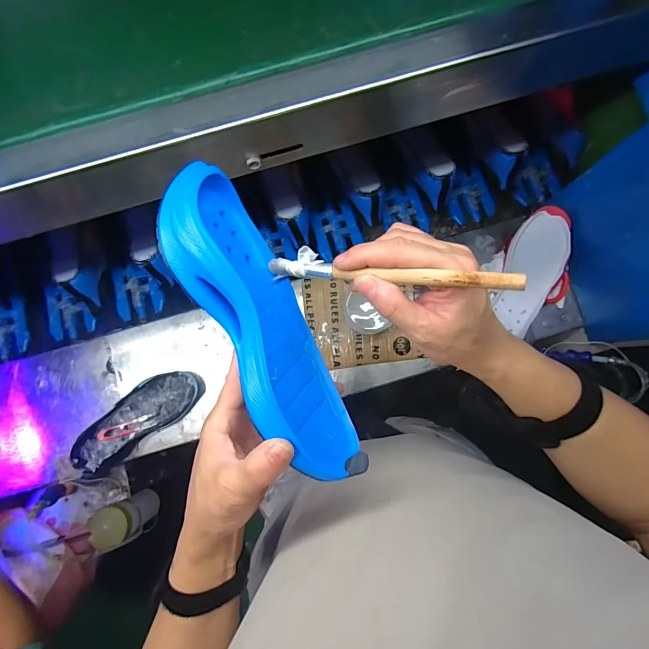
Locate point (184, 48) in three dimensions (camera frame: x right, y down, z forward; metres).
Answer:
(-0.131, -0.258, 0.335)

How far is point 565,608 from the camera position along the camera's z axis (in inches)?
7.59

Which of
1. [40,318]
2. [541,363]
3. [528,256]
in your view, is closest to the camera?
[541,363]

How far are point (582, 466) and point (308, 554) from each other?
9.25 inches

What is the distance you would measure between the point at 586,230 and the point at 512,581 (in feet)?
2.08

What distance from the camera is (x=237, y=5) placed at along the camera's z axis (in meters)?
0.34

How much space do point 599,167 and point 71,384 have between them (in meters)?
1.00

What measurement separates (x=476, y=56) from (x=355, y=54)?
109 millimetres

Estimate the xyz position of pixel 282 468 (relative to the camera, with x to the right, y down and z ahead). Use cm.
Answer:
(-2.8, 9.4, 23.5)

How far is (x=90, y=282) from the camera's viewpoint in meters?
0.70

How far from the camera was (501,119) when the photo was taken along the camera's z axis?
688 mm

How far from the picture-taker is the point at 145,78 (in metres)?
0.33

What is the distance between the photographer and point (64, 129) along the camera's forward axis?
1.048 feet

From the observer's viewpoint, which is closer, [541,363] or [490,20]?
[541,363]

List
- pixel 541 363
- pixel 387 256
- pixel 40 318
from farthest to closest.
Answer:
pixel 40 318, pixel 541 363, pixel 387 256

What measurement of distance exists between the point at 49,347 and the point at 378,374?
2.288 ft

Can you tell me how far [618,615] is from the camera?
180mm

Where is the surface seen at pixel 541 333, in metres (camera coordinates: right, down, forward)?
(0.421, 0.017, 0.694)

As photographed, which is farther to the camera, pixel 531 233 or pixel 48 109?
pixel 531 233

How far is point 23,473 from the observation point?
67.9 cm

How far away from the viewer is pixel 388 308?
244 millimetres

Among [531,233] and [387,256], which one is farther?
[531,233]

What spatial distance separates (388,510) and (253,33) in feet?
1.46
